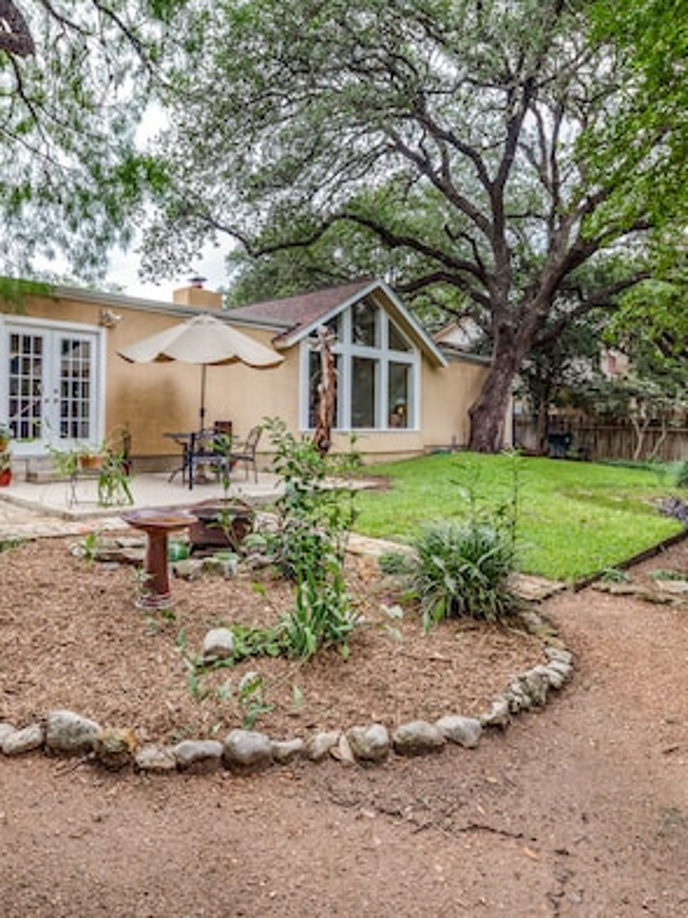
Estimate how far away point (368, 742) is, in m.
2.360
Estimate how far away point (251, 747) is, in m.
2.268
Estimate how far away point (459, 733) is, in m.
2.494
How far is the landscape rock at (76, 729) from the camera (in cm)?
231.5
